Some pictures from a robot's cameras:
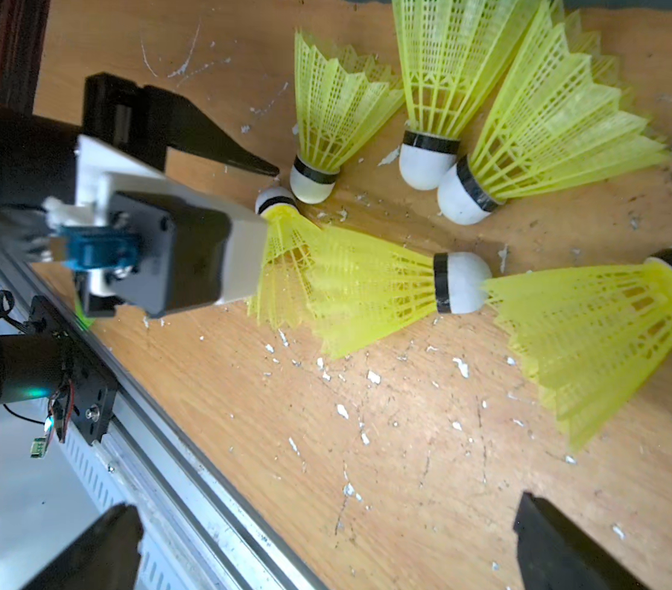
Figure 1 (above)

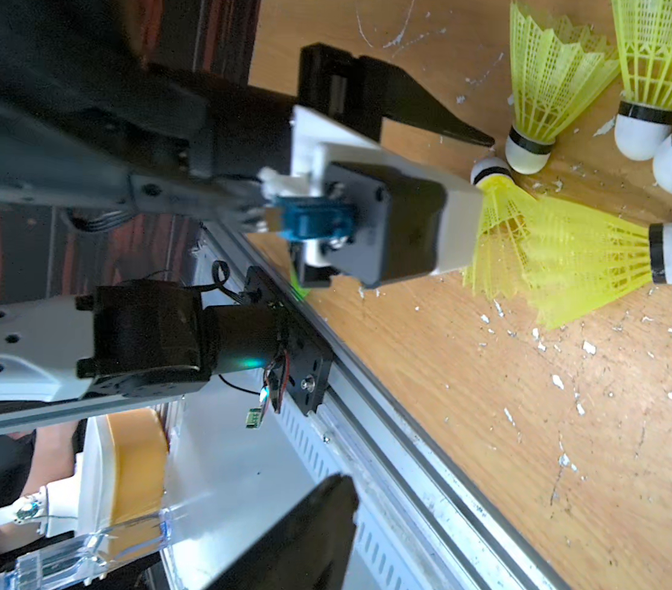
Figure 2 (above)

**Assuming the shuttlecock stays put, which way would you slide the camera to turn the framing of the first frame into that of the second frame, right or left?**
Left.

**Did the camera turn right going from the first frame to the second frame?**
No.

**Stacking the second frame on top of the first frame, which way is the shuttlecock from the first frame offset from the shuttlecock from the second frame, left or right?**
Left.

